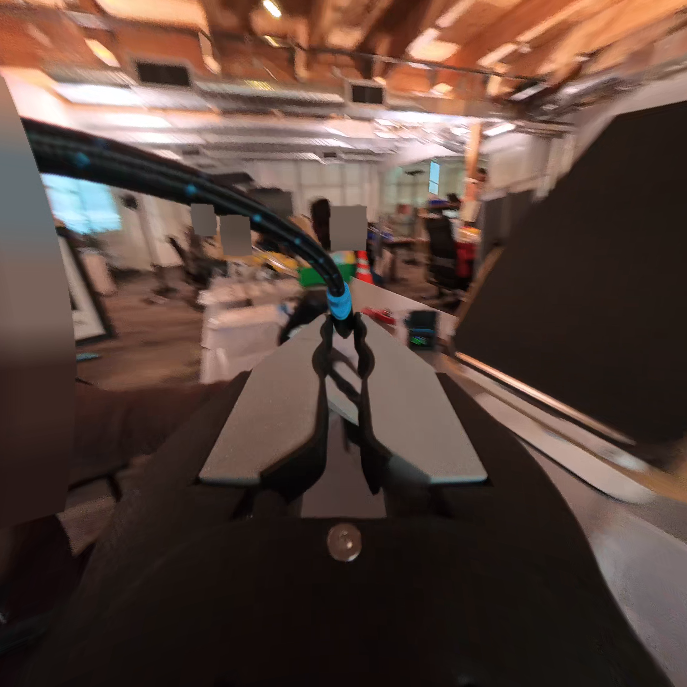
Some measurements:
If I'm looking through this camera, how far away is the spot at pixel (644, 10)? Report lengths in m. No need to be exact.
3.46 m
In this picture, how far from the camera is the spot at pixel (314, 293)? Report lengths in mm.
370 mm
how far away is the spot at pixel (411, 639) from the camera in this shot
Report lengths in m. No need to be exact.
0.04 m
